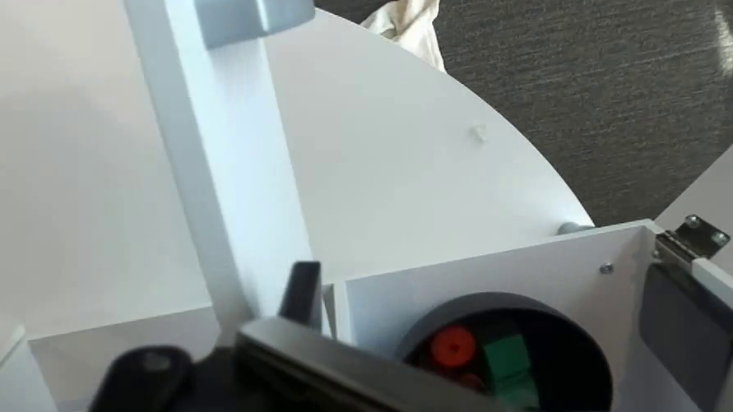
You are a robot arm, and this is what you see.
am i right that the surface at [699, 106] is further from camera than the surface at [268, 44]
(A) Yes
(B) No
(A)
Kindly provide the distance between the surface at [59, 71] and the bowl at pixel [572, 362].
(A) 91.6 cm
(B) 22.1 cm
(C) 45.0 cm
(D) 186.6 cm
(C)
Depth to the surface at [541, 70], please.
(A) 271.4 cm
(B) 590.6 cm
(C) 124.7 cm
(C)
In three-dimensional space, how far apart are the surface at [676, 218] and the surface at [268, 44]?
(A) 12.1 cm
(B) 20.3 cm
(C) 7.2 cm
(D) 34.2 cm
(D)
